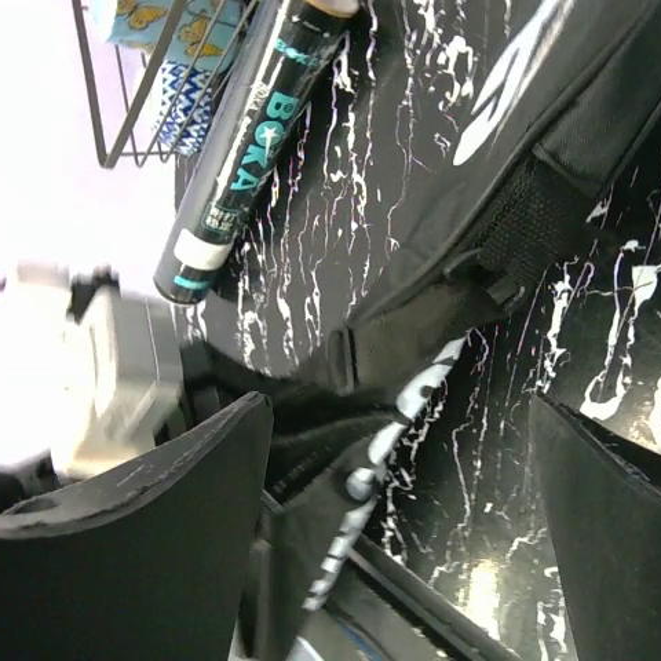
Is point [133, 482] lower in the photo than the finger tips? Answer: yes
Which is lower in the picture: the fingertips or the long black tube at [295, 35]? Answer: the fingertips
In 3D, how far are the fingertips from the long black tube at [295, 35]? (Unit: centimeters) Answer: 36.4 cm
